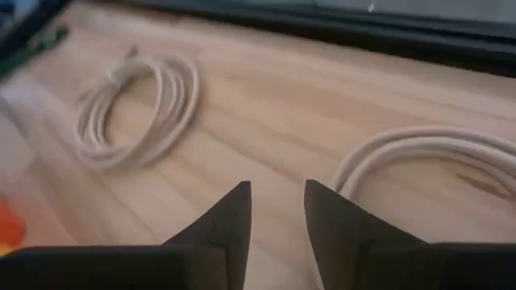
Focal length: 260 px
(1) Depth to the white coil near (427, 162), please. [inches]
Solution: 6.8 in from the camera.
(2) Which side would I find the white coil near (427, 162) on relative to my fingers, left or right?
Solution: The white coil near (427, 162)? right.
